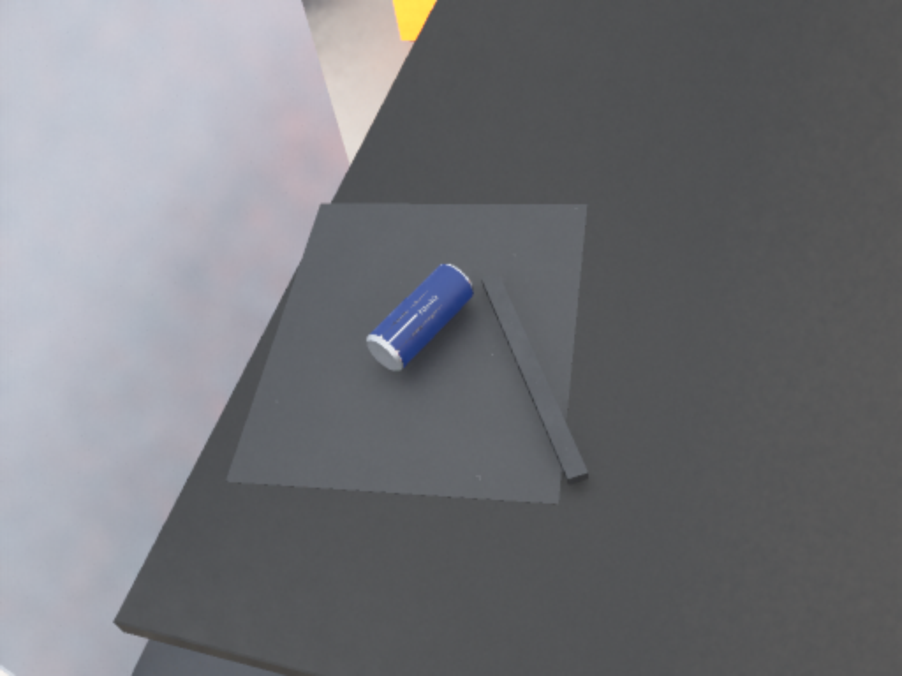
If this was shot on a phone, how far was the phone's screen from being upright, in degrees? 50
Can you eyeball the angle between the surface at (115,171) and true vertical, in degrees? 0
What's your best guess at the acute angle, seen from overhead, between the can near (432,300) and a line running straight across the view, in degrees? 51
